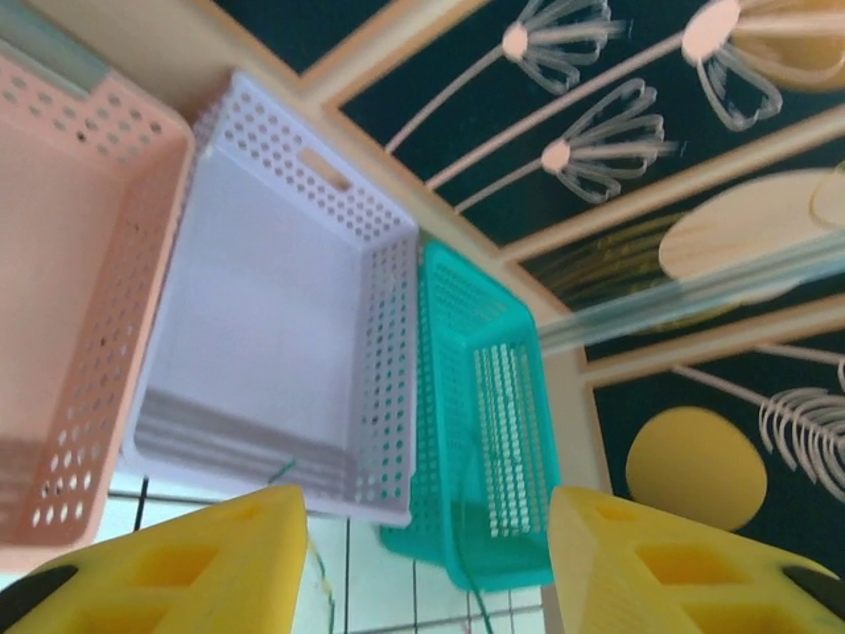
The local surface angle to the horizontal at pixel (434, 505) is 67°.
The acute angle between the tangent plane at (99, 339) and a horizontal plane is 86°.
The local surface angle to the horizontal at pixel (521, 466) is 79°.
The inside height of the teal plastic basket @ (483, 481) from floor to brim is 10 centimeters.
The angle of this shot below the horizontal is 32°.
